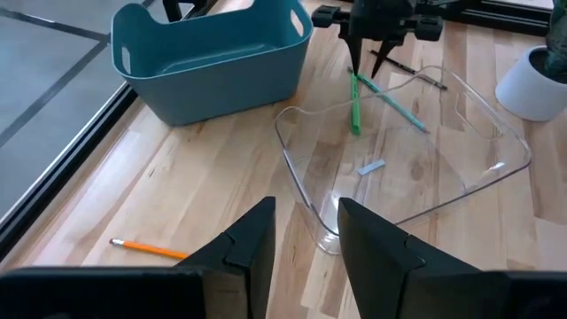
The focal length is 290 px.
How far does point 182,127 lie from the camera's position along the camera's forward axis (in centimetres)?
46.1

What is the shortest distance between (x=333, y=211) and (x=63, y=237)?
353 mm

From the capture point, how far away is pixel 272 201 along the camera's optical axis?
10.2 cm

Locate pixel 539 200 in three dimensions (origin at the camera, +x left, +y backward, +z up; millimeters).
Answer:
(-350, -392, -53)

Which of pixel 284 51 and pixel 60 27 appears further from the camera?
pixel 60 27

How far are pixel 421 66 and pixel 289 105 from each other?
0.268m

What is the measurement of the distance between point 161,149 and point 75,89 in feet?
5.868

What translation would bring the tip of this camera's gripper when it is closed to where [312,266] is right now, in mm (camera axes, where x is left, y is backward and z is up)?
(-22, -239, -107)

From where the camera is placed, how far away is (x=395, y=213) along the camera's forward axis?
0.383 m

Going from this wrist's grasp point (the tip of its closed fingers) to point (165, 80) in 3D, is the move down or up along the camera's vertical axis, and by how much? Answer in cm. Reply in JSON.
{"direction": "up", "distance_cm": 12.3}

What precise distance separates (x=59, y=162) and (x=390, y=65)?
1.857 feet

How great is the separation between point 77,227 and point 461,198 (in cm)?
51.7

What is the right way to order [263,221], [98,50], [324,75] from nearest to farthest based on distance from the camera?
[263,221] → [324,75] → [98,50]

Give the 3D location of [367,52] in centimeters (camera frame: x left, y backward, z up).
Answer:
(-15.9, -55.7, 21.3)

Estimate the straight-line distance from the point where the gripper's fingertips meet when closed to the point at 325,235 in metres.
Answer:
0.273

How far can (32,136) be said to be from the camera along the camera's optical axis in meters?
1.584

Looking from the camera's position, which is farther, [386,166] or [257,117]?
[257,117]

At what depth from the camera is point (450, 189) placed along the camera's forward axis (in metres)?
0.401

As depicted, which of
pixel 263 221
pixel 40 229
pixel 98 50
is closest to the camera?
pixel 263 221

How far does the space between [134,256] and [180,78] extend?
0.231 metres

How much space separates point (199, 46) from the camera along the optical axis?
0.533m

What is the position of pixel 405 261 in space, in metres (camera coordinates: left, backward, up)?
(-0.026, -0.062, -0.022)

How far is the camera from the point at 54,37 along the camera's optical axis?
204.3 cm

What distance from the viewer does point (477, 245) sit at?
0.359 meters

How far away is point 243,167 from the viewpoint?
16.62 inches

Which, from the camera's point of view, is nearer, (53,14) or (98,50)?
(98,50)

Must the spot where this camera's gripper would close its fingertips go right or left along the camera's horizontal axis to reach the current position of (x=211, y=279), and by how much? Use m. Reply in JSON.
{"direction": "left", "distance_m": 0.020}
